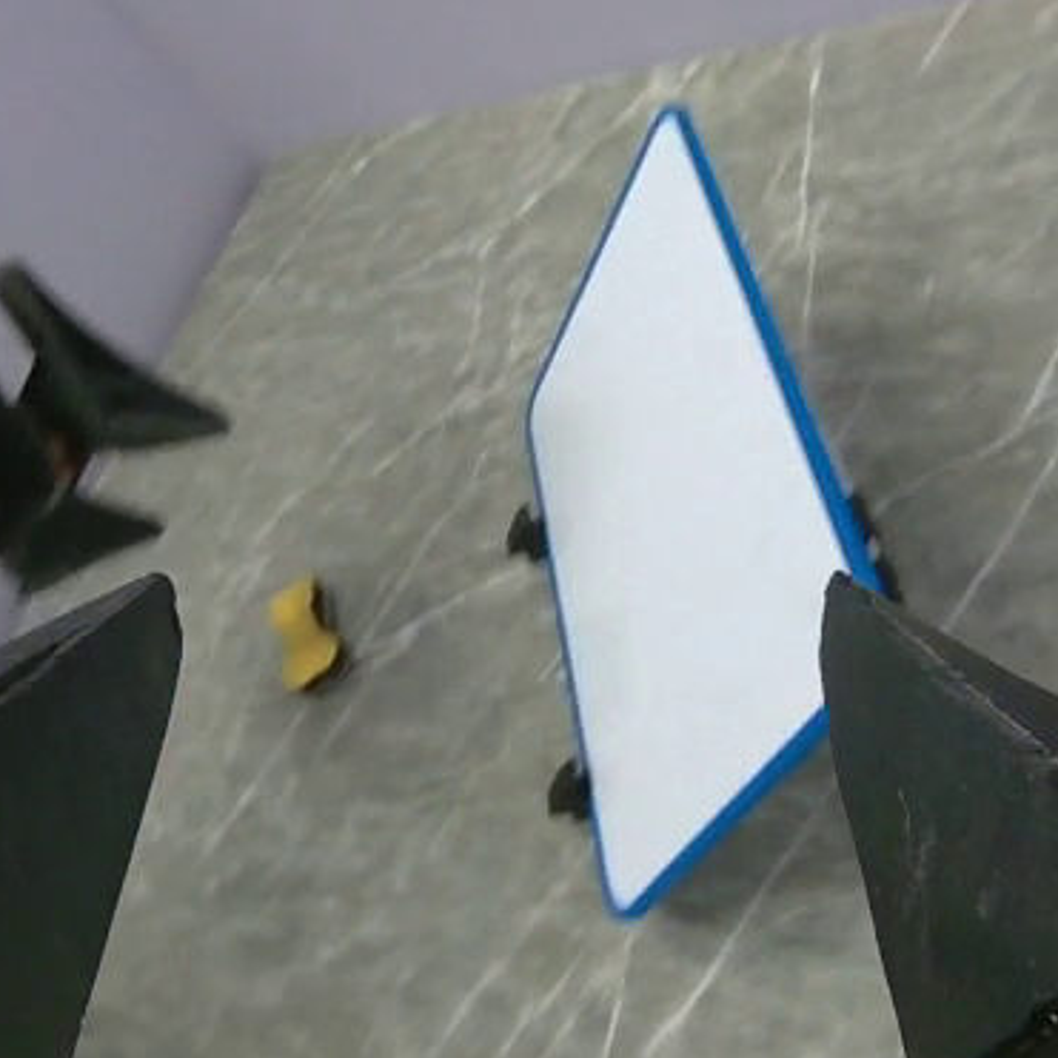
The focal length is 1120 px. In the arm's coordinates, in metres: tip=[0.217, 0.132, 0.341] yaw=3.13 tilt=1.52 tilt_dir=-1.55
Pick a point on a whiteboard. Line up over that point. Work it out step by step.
Whiteboard: at (691, 491)
Spot straight below the gripper: (1040, 1022)
Error right in the picture ≈ -0.063 m
Error up in the picture ≈ 0.175 m
Picture right, in the arm's axes = (cos(yaw), sin(yaw)) = (cos(3.13), sin(3.13)) = (-1.000, 0.012)
Picture up, in the arm's axes = (-sin(yaw), cos(yaw)) = (-0.012, -1.000)
Move = error right · picture right + error up · picture up = -0.063 · (-1.000, 0.012) + 0.175 · (-0.012, -1.000) = (0.061, -0.176) m
Target = tip + move = (0.217, 0.132) + (0.061, -0.176) = (0.278, -0.044) m
Distance to move = √(0.061² + (-0.176)²) = 0.186 m
Lined up before the move (within 0.02 m)? 0.186 ≥ 0.02, so no
